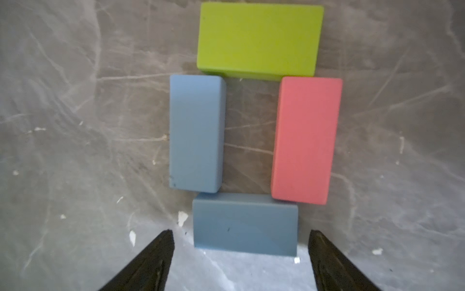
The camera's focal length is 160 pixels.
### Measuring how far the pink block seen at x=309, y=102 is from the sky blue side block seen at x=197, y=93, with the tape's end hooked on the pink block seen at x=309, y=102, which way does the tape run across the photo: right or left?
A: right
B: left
B: left

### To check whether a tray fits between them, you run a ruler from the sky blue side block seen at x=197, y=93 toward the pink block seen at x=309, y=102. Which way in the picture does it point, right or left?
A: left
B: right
B: right

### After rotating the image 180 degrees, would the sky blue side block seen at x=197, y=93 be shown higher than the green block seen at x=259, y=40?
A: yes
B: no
A: yes

